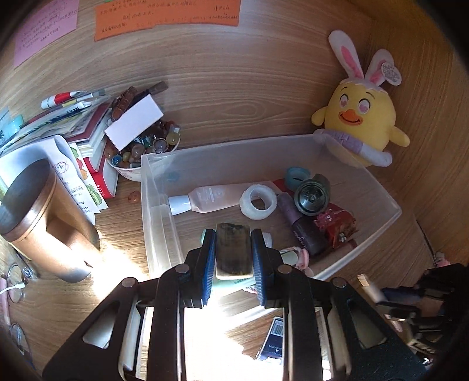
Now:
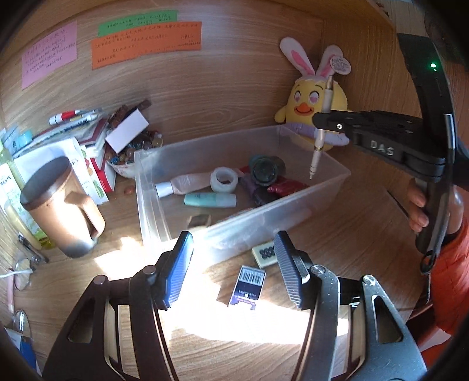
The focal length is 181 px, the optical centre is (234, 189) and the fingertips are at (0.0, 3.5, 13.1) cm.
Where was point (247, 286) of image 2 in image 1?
[278, 340]
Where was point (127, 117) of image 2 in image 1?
[134, 104]
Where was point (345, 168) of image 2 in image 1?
[394, 203]
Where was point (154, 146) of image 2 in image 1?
[168, 146]
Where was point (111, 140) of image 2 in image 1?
[112, 134]
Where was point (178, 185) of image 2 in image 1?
[199, 201]
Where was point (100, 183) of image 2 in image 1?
[97, 187]
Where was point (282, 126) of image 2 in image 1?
[325, 133]
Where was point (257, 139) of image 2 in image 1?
[299, 149]
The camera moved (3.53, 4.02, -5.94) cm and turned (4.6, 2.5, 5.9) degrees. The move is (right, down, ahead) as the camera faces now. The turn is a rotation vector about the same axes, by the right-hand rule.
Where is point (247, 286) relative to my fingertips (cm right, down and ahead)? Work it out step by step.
In image 1: (278, 340)
Lens distortion: too large to triangulate
Estimated depth ≈ 16.5 cm
Right of the camera ≈ 1.3 cm
Down from the camera ≈ 9.9 cm
From the fingertips = (right, down, depth) − fingertips = (1.3, 9.9, 16.5) − (0.0, 3.5, 13.1) = (1.3, 6.4, 3.4) cm
Is that point where the fingertips would close? no
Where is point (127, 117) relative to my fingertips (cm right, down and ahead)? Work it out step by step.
In image 1: (134, 104)
Lens distortion: too large to triangulate
Estimated depth ≈ 22.9 cm
Right of the camera ≈ -16.8 cm
Down from the camera ≈ -11.4 cm
From the fingertips = (right, down, depth) − fingertips = (-16.8, -11.4, 22.9) − (0.0, 3.5, 13.1) = (-16.8, -14.9, 9.8) cm
Is that point where the fingertips would close? no
